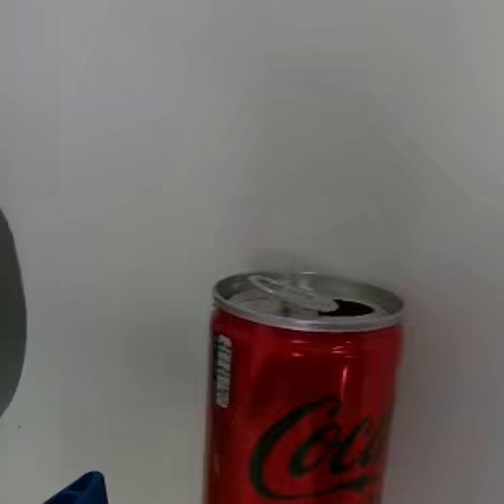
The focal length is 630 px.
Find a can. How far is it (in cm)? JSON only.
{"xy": [298, 477], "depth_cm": 15.7}
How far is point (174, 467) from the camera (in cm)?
24.0
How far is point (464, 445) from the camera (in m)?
0.191
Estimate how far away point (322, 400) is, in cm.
15.2
